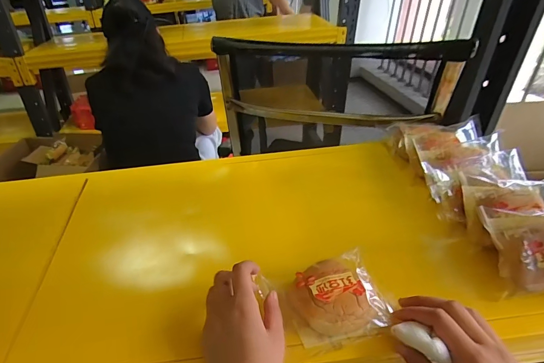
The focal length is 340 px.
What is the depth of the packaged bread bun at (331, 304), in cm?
35.0
